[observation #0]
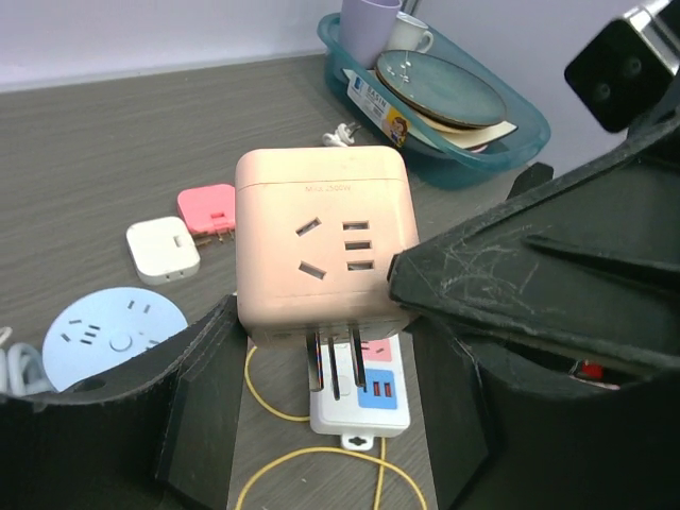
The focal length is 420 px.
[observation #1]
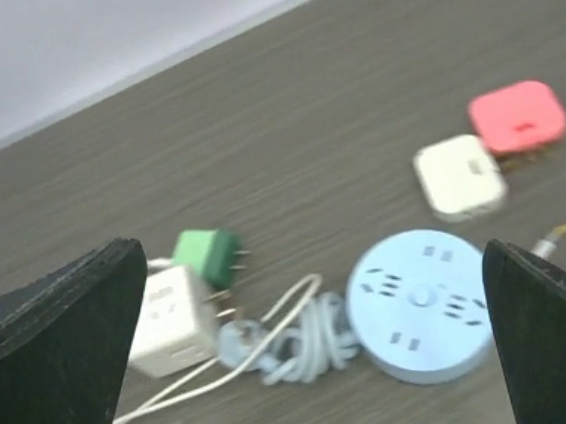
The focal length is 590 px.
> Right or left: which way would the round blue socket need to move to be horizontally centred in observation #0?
right
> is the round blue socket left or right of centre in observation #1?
right
